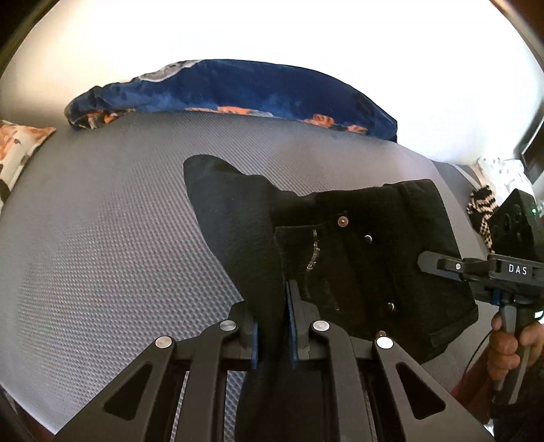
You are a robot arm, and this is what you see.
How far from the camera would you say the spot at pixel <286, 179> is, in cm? 29.3 centimetres
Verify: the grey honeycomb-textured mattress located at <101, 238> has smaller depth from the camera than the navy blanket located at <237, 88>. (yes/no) yes
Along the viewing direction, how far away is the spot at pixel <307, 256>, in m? 0.141 metres
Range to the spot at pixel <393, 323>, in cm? 13.8 centimetres
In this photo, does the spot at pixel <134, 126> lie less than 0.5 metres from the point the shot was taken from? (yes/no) yes
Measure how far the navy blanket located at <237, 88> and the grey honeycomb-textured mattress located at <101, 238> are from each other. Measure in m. 0.325 metres
